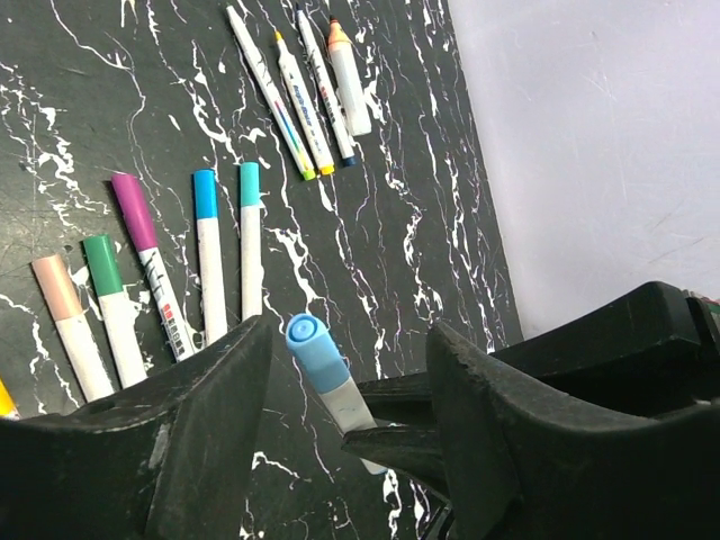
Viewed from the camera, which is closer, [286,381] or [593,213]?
[286,381]

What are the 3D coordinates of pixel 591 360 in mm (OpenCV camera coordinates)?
(77, 28, 141)

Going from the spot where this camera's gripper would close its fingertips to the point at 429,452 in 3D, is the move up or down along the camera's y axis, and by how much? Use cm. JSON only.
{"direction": "down", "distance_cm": 4.5}

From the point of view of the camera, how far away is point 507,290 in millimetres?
652

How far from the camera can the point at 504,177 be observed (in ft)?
2.128

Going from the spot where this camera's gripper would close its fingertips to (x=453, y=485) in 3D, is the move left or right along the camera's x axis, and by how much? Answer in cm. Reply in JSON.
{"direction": "right", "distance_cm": 2.7}

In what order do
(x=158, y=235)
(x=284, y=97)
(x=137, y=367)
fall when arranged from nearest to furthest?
(x=137, y=367), (x=158, y=235), (x=284, y=97)

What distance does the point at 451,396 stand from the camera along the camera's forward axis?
0.361 ft

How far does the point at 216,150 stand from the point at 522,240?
515 millimetres

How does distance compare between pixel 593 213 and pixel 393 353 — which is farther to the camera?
pixel 593 213

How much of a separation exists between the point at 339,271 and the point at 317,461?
149 millimetres

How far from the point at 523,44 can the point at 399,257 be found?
14.50 inches

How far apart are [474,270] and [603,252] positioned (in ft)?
0.652

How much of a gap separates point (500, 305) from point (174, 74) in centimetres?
50.5

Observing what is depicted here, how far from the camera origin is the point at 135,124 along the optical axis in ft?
0.815

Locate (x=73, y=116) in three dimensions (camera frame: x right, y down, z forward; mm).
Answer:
(-143, -80, 224)

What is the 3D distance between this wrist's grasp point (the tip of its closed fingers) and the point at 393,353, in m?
0.277

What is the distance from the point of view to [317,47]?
37.3 cm

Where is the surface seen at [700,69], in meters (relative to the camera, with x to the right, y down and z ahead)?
(0.392, -0.229, 0.491)

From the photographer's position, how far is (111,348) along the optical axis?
224mm

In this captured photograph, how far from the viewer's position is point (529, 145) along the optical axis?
24.34 inches

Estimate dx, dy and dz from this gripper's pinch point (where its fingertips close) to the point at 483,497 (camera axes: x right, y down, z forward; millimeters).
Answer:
(27, 24, -66)

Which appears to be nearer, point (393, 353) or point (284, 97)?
point (284, 97)

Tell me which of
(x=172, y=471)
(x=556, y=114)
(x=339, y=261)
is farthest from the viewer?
(x=556, y=114)

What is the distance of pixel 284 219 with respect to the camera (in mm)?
328

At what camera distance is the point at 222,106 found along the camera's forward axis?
0.294 meters

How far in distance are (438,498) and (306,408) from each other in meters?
0.215
